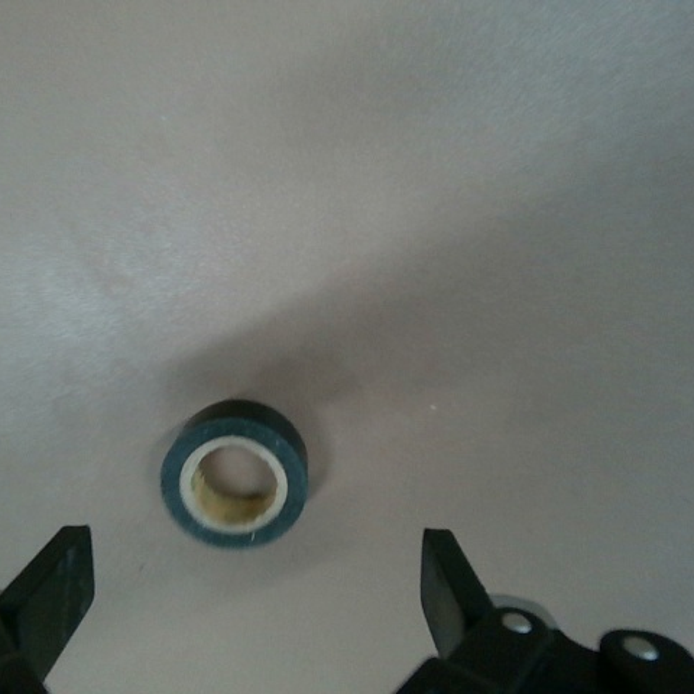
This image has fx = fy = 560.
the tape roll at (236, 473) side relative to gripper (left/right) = Left
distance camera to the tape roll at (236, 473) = 0.212 meters
